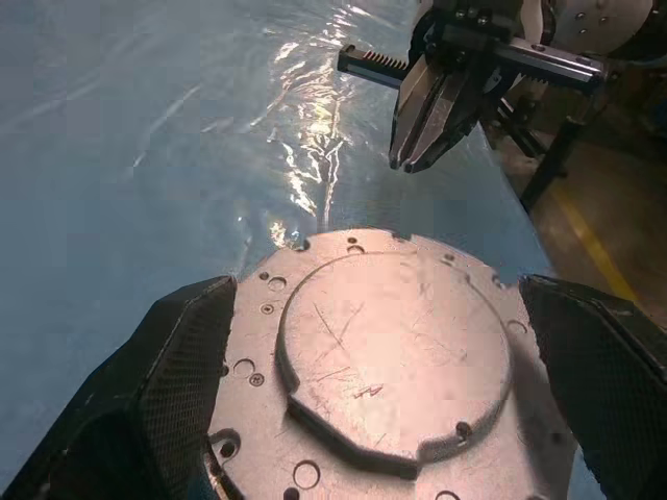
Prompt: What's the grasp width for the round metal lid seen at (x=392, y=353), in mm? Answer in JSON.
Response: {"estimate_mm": 53}

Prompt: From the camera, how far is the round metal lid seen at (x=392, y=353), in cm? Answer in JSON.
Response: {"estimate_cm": 9.1}

